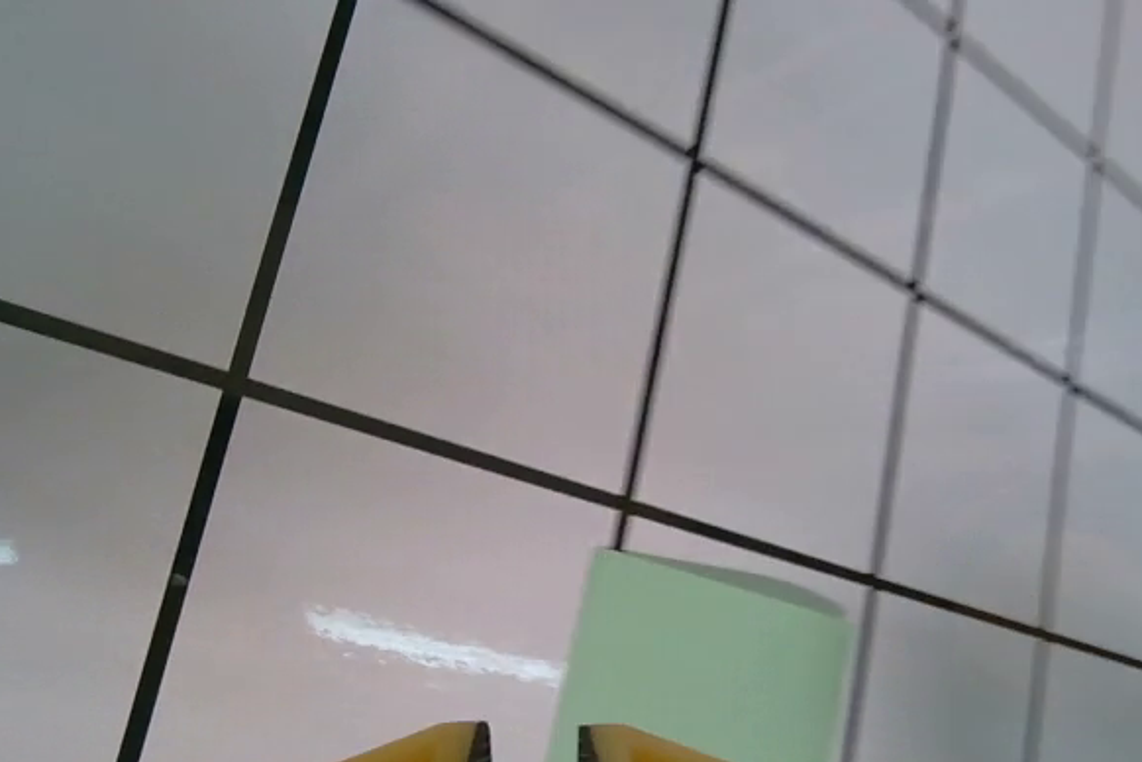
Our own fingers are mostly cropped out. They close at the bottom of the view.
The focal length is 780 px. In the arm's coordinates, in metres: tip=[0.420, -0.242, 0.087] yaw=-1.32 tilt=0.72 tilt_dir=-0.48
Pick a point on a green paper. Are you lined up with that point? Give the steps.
Green paper: at (726, 662)
Where the gripper would land if lowered vertically: (339, 654)
Gap right in the picture ≈ 0.109 m
Gap up in the picture ≈ -0.011 m
Picture right, in the arm's axes = (cos(yaw), sin(yaw)) = (cos(-1.32), sin(-1.32)) = (0.248, -0.969)
Picture up, in the arm's axes = (-sin(yaw), cos(yaw)) = (0.969, 0.248)
Move = gap right × picture right + gap up × picture up = 0.109 × (0.248, -0.969) + (-0.011) × (0.969, 0.248) = (0.016, -0.108) m
New position = tip + move = (0.420, -0.242) + (0.016, -0.108) = (0.436, -0.350) m
Distance to move = √(0.016² + (-0.108)²) = 0.109 m
Lined up (within 0.02 m)? 0.109 ≥ 0.02, so no
